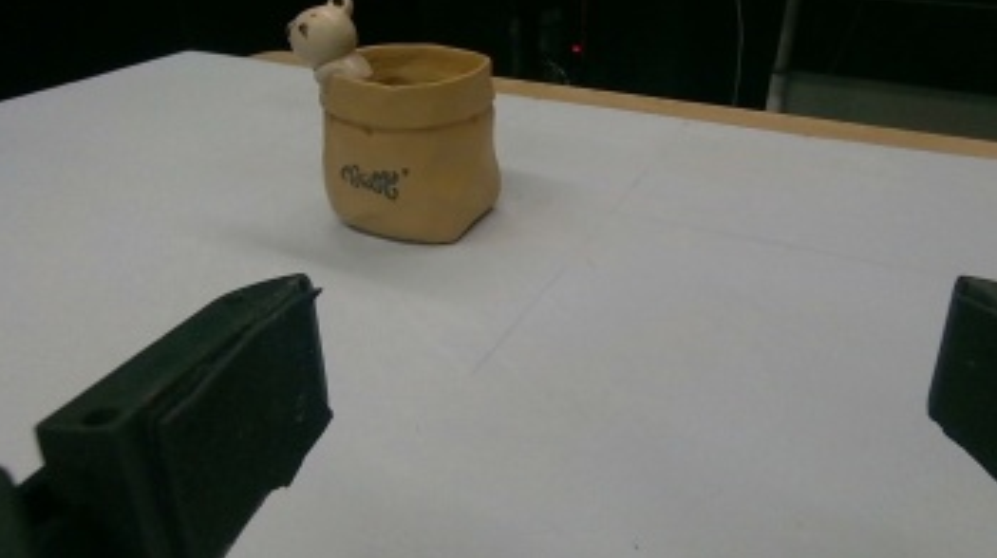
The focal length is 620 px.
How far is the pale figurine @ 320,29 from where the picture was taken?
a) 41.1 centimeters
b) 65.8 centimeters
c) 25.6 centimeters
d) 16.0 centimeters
c
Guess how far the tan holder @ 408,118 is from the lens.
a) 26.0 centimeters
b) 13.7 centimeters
a
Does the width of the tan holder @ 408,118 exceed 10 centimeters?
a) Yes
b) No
b
